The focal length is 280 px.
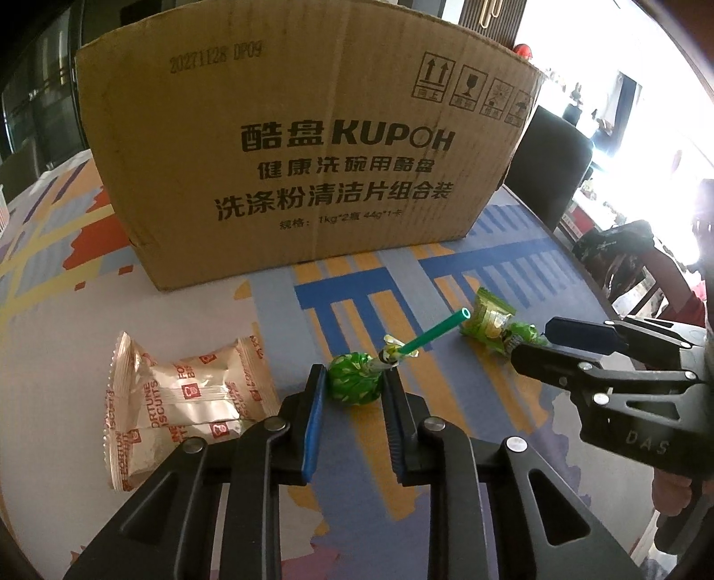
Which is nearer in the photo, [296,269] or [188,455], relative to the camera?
[188,455]

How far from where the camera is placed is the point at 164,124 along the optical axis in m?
0.067

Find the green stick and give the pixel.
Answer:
(428, 335)

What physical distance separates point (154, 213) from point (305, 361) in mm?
105

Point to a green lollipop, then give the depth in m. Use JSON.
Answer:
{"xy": [356, 379], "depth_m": 0.112}

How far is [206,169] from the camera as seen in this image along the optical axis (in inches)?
3.60

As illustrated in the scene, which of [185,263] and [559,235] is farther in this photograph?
[559,235]

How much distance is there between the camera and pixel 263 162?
0.328ft

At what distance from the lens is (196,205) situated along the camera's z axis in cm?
10.4

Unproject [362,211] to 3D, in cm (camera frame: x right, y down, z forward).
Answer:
(0.5, -5.1, 14.6)

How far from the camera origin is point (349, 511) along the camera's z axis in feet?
0.314

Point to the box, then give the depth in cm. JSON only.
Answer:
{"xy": [307, 147], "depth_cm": 10.1}

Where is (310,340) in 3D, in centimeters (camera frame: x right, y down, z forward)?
(-2.3, 1.9, 14.2)

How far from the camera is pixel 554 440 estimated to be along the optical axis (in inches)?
4.80

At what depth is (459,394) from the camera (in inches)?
5.33

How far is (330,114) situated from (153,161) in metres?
0.074

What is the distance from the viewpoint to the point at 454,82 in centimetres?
8.7

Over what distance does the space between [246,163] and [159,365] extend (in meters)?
0.088

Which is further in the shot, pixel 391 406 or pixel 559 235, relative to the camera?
pixel 559 235

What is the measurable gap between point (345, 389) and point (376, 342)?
41 mm
